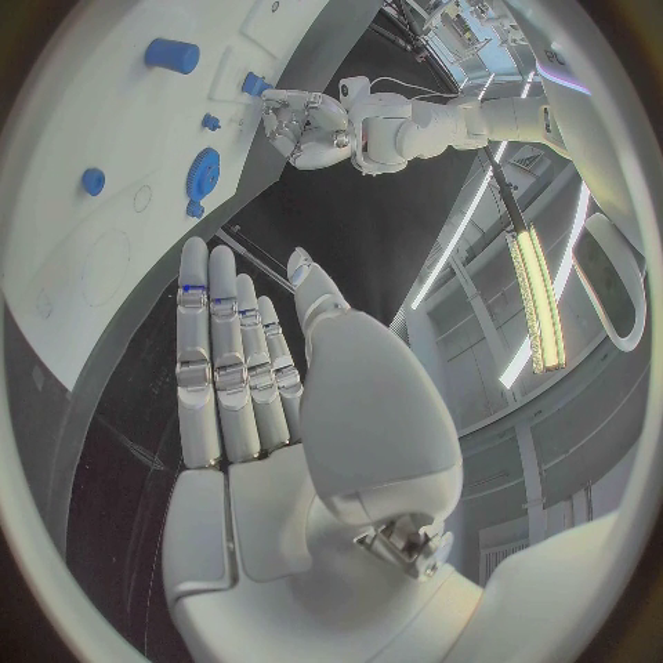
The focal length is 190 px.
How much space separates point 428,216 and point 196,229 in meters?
1.388

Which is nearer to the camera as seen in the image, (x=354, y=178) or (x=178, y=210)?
(x=178, y=210)

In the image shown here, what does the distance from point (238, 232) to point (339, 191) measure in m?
0.559

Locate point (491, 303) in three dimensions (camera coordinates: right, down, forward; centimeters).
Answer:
(234.1, -32.0, 200.5)

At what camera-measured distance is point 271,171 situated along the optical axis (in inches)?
20.64

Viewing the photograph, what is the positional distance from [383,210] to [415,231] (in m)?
0.299

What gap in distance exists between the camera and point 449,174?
39.44 inches

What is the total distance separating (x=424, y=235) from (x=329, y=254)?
74.1 centimetres

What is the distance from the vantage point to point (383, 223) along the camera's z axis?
1.060 m

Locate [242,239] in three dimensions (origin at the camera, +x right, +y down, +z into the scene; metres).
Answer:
(-0.406, -0.361, 0.819)

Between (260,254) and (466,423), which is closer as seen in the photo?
(260,254)

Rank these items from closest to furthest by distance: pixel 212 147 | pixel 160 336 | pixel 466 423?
1. pixel 212 147
2. pixel 160 336
3. pixel 466 423

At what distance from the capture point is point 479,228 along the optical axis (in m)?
2.202

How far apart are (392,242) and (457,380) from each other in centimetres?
204.5

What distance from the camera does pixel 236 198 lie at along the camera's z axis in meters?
0.373

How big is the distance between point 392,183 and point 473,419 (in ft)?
8.108

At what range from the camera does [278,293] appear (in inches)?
35.61

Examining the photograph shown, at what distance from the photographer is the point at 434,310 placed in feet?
8.939

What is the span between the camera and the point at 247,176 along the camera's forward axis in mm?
358

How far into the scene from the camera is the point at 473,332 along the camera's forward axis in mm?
2195

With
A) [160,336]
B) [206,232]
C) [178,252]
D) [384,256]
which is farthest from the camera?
[384,256]

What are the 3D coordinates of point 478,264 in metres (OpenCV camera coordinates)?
(2.346, -0.822, 2.212)

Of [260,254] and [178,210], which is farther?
[260,254]
